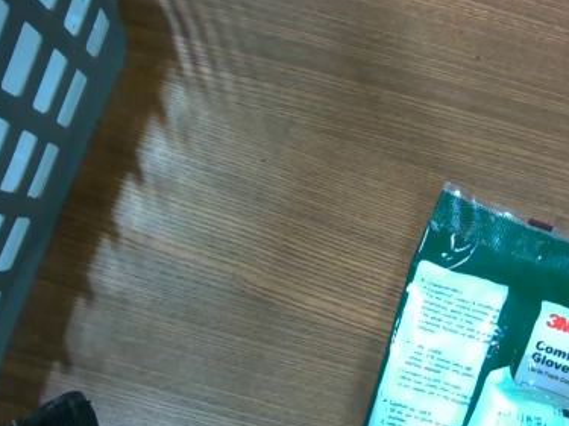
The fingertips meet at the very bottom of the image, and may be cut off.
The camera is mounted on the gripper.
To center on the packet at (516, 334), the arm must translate right.
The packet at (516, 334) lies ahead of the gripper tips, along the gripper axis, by 150 millimeters.
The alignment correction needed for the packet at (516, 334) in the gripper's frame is 89 millimeters right and 90 millimeters down.
